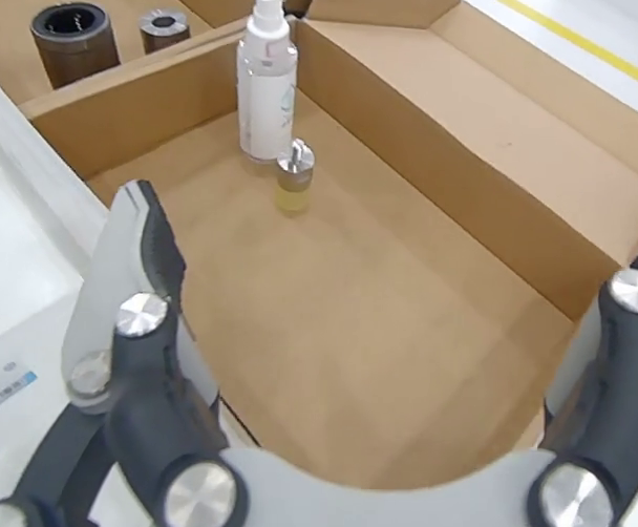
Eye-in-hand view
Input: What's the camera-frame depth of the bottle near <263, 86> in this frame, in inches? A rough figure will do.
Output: 13 inches
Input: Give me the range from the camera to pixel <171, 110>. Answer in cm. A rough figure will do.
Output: 39 centimetres
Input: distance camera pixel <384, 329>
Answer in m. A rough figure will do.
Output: 0.34 metres
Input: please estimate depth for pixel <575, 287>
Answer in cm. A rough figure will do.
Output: 33 centimetres
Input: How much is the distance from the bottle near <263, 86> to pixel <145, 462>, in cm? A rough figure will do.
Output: 30 centimetres
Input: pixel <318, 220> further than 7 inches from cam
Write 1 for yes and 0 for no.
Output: 1
